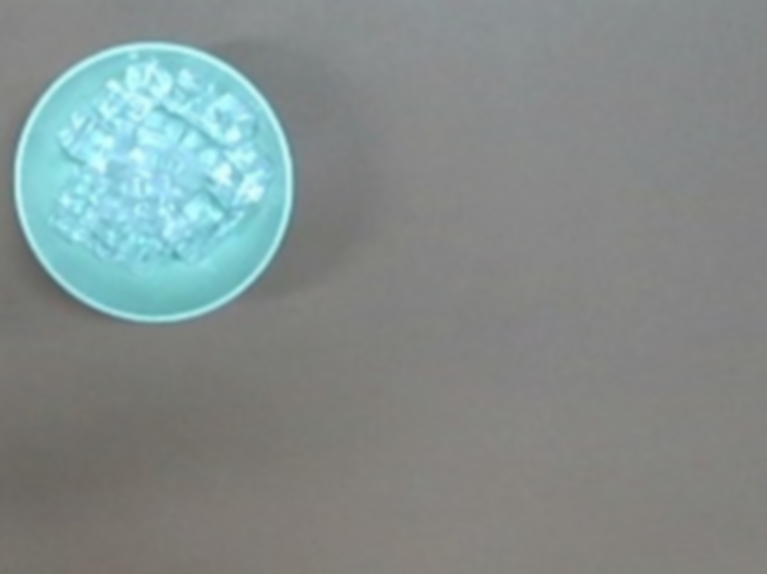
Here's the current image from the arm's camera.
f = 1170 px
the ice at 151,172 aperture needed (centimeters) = 9.7
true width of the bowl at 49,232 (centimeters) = 13.6
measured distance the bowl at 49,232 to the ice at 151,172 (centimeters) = 5.9
